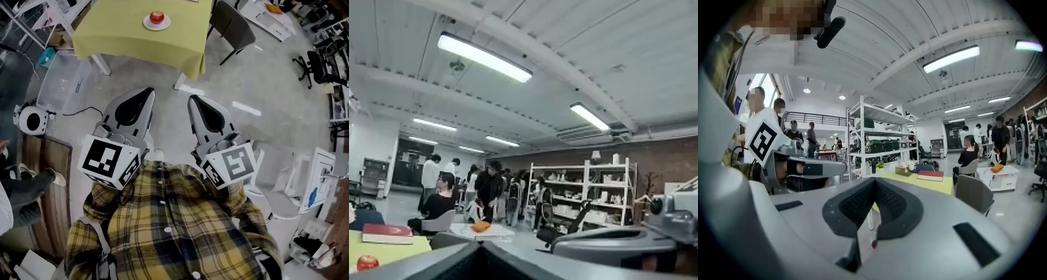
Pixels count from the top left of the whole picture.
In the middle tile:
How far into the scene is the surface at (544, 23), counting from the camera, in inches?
It's roughly 69.5in from the lens.

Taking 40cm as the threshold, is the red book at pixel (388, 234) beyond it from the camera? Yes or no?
yes

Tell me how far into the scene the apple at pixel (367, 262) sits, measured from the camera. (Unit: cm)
Maybe 31.2cm.

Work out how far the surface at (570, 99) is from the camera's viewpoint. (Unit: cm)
It's about 330.7cm away.

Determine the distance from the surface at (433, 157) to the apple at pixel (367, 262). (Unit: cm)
Around 369.3cm, point to point.

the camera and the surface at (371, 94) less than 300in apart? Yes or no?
yes

